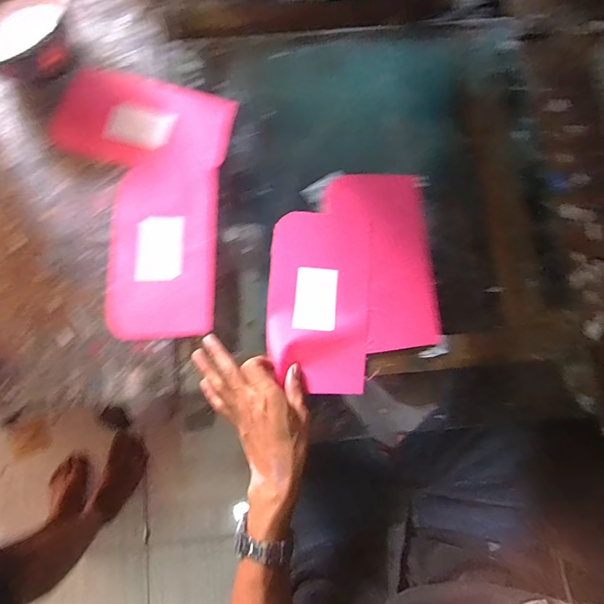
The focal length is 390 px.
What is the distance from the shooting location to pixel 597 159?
52.2 cm

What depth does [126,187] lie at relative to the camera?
20.72 inches

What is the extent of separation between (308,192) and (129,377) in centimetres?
32.4

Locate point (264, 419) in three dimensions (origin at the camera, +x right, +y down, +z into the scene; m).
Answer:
(-0.039, 0.124, 0.415)

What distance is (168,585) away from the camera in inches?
38.12

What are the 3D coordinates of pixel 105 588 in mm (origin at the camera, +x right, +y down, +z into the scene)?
(-473, 689, 948)

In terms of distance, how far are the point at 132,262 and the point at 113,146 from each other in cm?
16.9

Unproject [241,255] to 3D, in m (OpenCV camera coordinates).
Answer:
(-0.139, -0.107, 0.908)

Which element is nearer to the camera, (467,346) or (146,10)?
(467,346)

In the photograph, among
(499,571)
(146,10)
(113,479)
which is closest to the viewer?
(499,571)

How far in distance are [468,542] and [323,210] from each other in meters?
0.452

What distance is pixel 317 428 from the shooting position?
0.669 m

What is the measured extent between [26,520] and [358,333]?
1.011 metres

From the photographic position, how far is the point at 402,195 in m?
0.520

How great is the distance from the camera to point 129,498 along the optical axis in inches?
39.66

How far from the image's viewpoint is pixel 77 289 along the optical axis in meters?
0.498

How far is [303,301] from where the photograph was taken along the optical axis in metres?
0.500

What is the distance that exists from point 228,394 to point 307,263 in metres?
0.190

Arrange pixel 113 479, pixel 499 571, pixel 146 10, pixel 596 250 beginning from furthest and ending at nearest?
pixel 113 479, pixel 146 10, pixel 596 250, pixel 499 571

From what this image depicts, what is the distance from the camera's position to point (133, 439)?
3.389 ft

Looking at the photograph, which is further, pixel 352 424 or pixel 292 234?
pixel 352 424

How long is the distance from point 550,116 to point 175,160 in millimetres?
522

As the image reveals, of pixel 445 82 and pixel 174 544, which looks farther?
pixel 174 544
